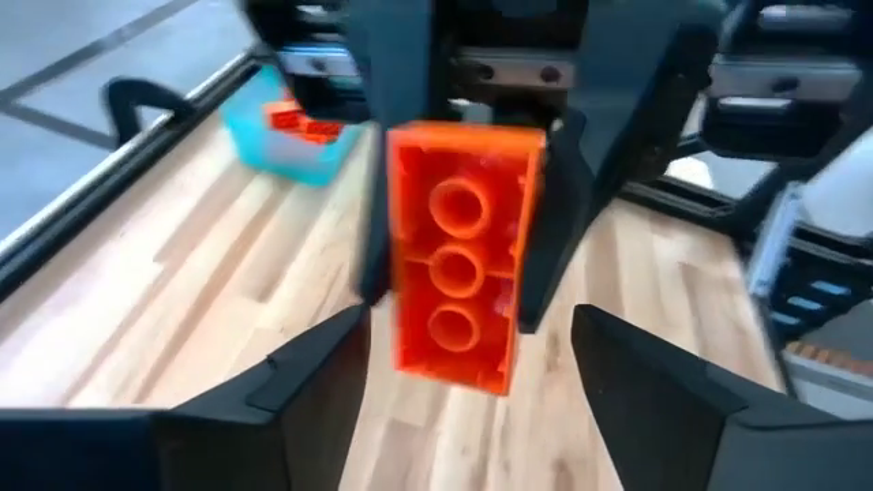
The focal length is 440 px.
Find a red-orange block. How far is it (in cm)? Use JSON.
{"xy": [461, 165], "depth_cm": 10.0}
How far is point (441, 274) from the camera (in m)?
0.108
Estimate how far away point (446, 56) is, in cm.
12.1
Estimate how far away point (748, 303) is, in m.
0.553
